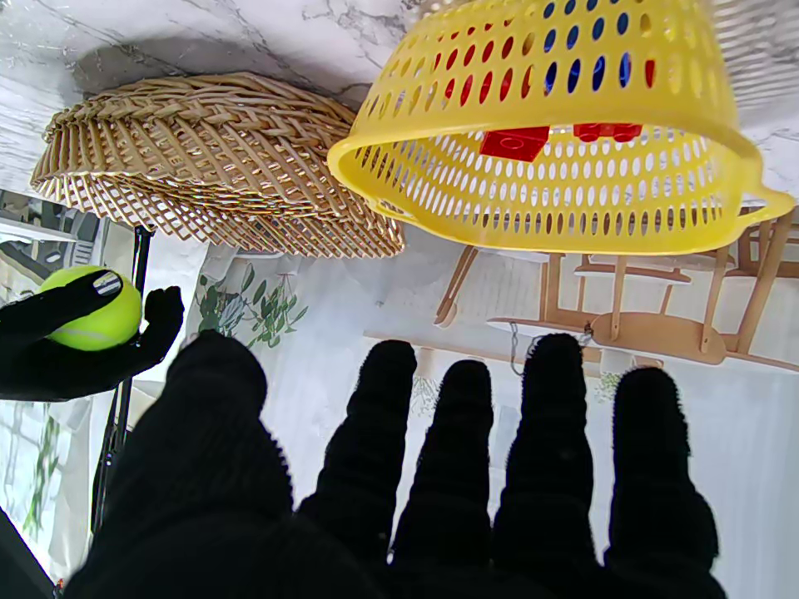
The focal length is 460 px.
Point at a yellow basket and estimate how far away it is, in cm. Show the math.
Pixel: (502, 65)
Edges: (353, 127), (736, 127)
Span in pixels = 736 - 353 = 383 px
Actual span ~ 12.2 cm
Depth = focal length * actual span / span in pixels = 460 * 12.2 / 383 = 14.7 cm
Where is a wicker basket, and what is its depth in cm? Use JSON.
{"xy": [184, 155], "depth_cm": 24.2}
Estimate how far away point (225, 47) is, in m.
0.238
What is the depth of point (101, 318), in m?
0.298
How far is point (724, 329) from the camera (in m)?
0.621
